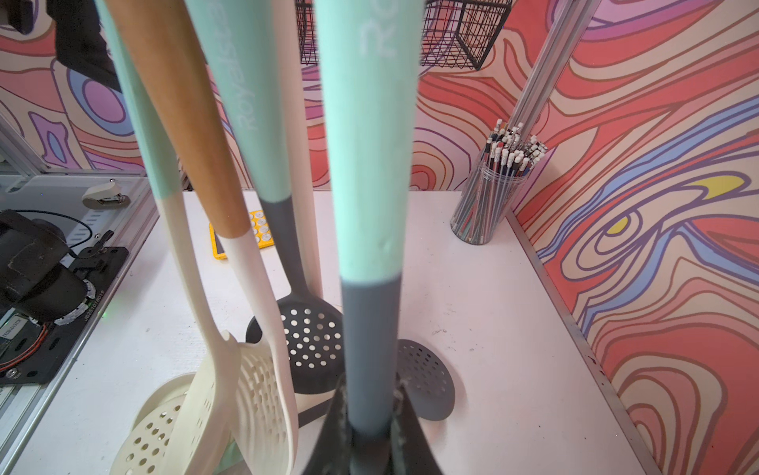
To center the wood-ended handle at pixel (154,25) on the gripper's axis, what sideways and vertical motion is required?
6.1 centimetres to the left and 10.4 centimetres up, then it's aligned.

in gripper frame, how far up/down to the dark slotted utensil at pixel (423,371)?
The TCP, moving up or down in gripper coordinates to center on the dark slotted utensil at pixel (423,371), needs to go 19.7 centimetres down.

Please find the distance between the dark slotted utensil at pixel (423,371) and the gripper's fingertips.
26.4 centimetres from the fingertips.

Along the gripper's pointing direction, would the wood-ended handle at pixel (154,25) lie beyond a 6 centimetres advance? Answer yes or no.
no

